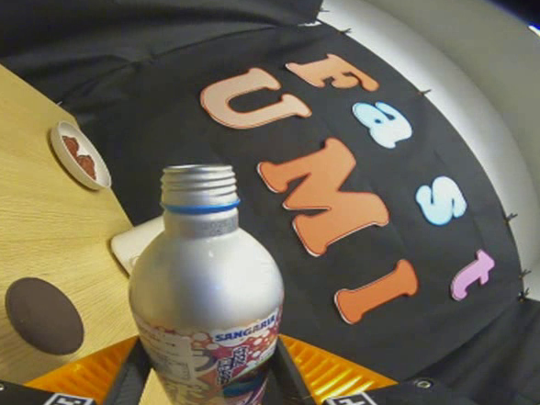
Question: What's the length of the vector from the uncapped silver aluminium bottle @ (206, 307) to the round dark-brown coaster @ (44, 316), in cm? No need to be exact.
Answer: They're about 22 cm apart.

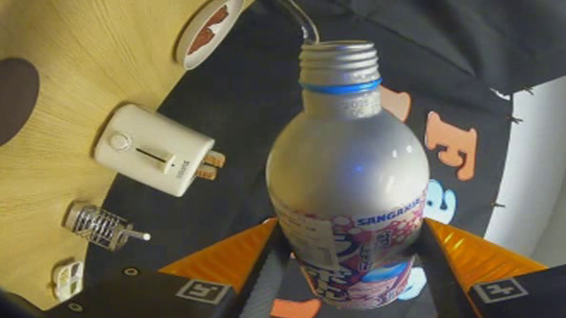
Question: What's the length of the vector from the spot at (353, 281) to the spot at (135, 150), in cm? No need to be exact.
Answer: They're about 42 cm apart.

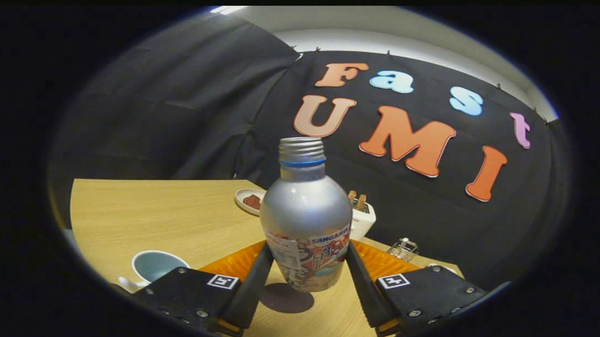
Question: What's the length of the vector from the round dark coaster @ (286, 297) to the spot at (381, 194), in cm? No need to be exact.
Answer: They're about 58 cm apart.

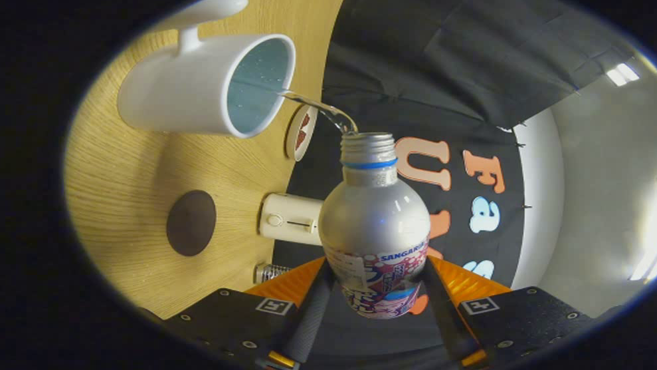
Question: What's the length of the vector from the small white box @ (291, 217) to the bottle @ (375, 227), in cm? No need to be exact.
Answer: They're about 41 cm apart.

